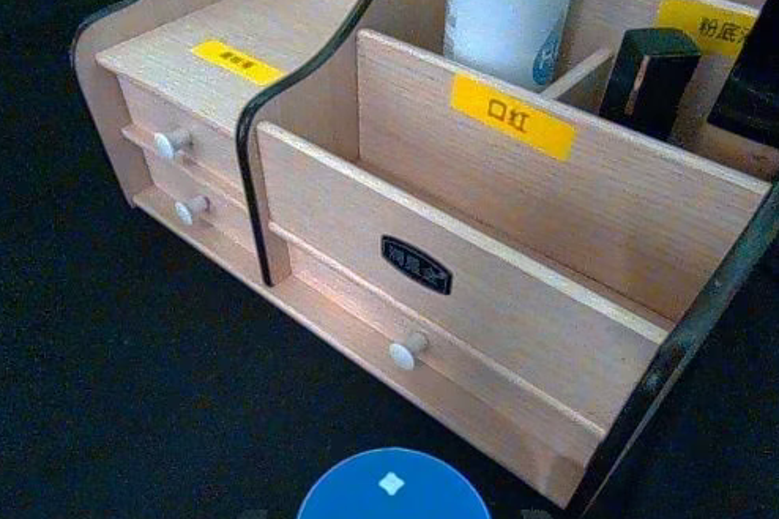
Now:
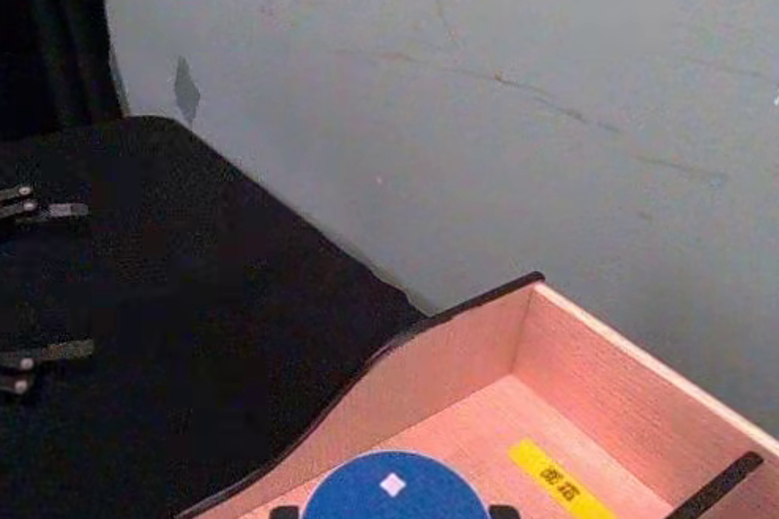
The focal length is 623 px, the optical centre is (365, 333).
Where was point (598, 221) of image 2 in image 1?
out of view
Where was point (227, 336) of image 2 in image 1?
hidden
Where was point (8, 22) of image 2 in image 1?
out of view
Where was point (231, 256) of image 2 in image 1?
out of view
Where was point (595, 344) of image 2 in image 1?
out of view
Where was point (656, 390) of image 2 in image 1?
out of view
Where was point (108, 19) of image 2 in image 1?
out of view
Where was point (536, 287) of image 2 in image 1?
out of view
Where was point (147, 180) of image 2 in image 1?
out of view
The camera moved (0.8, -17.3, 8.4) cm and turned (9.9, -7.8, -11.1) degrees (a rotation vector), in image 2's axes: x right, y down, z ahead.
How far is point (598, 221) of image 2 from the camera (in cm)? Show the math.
In image 1: out of view, so can't triangulate
Depth ≈ 32.4 cm
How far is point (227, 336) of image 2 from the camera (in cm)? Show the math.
In image 1: hidden, so can't triangulate
Depth ≈ 44.4 cm
